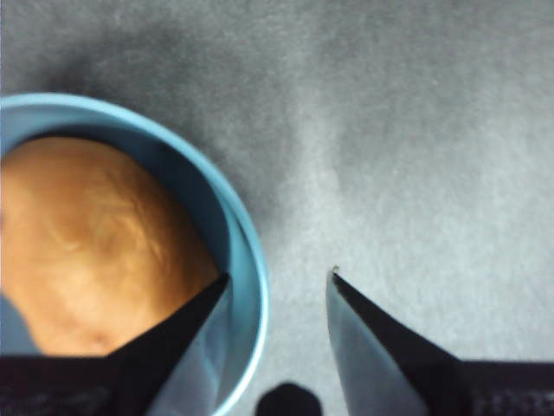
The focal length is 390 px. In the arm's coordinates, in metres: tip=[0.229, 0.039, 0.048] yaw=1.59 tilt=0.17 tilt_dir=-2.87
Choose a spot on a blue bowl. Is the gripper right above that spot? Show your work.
Blue bowl: pixel (29, 116)
Where the gripper would land: (287, 245)
Offset right in the image ≈ -0.074 m
Offset up in the image ≈ 0.053 m
Image right, in the arm's axes = (cos(yaw), sin(yaw)) = (cos(1.59), sin(1.59)) = (-0.019, 1.000)
Image up, in the arm's axes = (-sin(yaw), cos(yaw)) = (-1.000, -0.019)
Move = offset right * image right + offset up * image up = -0.074 * (-0.019, 1.000) + 0.053 * (-1.000, -0.019) = (-0.052, -0.075) m
Target = tip + move = (0.229, 0.039) + (-0.052, -0.075) = (0.177, -0.036) m
Length of the move = sqrt((-0.052)^2 + (-0.075)^2) = 0.091 m
Lined up (within 0.02 m)? 0.091 >= 0.02, so no
